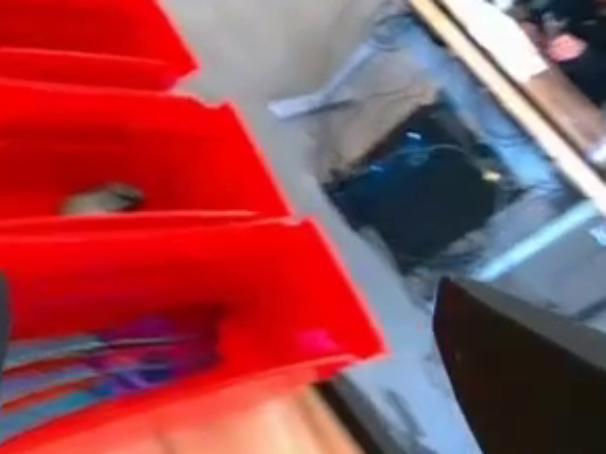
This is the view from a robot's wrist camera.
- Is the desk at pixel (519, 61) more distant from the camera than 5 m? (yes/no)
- No.
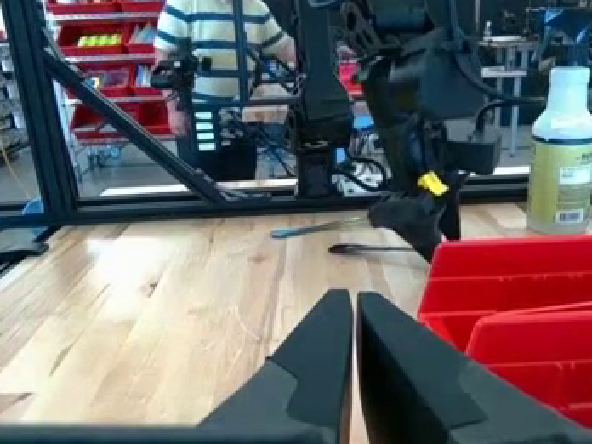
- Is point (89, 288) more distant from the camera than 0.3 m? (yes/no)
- Yes.
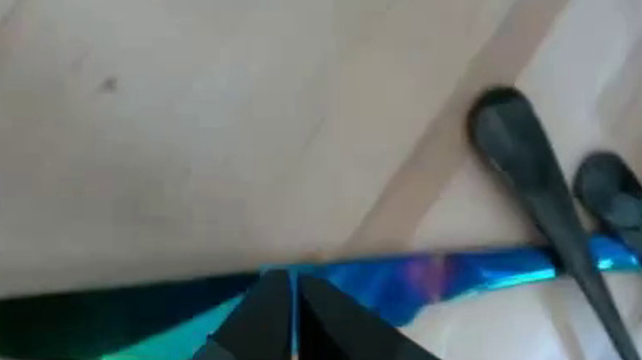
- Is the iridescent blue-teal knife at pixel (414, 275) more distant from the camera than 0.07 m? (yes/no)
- Yes.
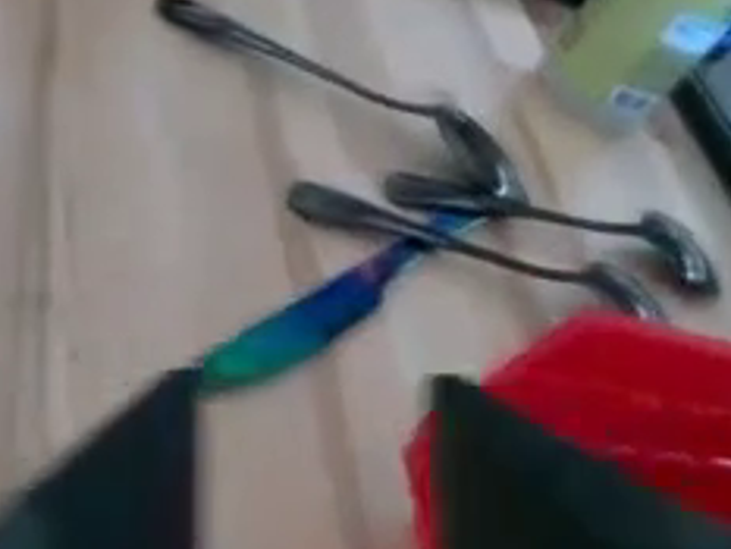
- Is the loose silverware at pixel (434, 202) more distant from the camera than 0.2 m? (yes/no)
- Yes.
